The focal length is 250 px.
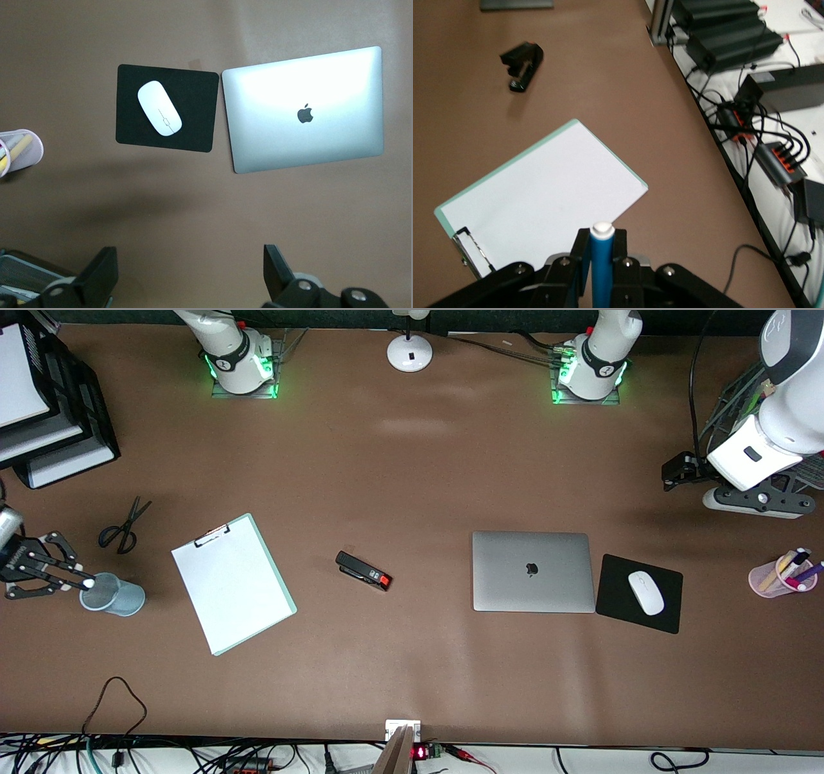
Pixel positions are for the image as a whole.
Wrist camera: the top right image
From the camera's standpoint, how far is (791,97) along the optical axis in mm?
574

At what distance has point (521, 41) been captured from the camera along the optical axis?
2.199 ft

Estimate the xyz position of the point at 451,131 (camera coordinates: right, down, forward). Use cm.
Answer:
(-34.5, -4.8, 50.5)

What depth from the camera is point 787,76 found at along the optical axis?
1.856 feet

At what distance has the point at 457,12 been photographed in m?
0.715

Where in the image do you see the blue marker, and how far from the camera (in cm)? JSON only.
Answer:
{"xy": [602, 263], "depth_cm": 14.6}

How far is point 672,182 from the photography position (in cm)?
48.5

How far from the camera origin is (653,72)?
2.125ft

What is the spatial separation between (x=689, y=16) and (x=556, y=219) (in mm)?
671

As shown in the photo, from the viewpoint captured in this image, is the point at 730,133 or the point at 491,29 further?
the point at 491,29

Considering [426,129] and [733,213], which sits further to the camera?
[426,129]

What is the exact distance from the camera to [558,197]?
448 mm

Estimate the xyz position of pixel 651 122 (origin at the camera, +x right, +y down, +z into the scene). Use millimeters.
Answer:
(71, -74, 560)

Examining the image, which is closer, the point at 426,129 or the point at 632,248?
the point at 632,248

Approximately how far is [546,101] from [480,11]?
1.380ft

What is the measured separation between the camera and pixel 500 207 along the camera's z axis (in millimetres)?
430

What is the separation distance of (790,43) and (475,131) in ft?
3.024

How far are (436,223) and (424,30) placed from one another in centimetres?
56.1
